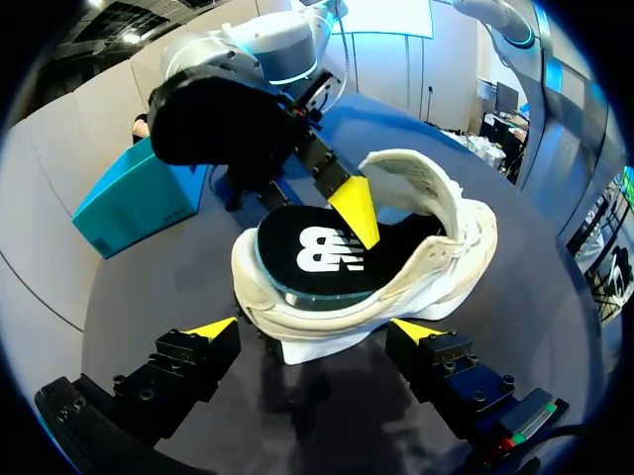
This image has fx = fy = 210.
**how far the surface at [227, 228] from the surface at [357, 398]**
approximately 28.2cm

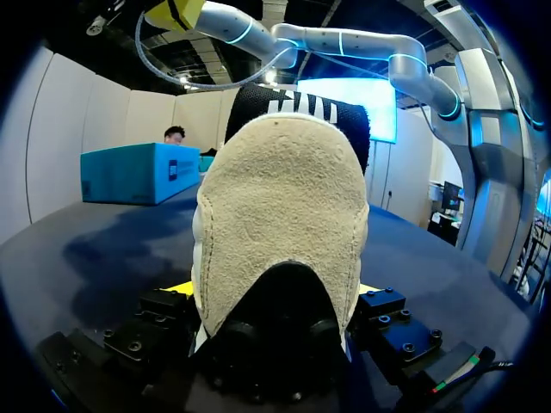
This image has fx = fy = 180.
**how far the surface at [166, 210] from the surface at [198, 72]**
approximately 559.7cm

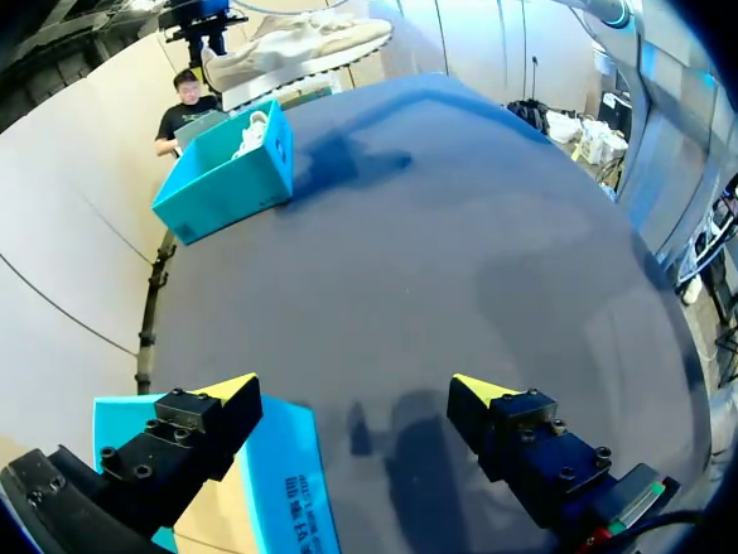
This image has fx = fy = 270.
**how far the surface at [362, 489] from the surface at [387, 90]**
approximately 109.7cm

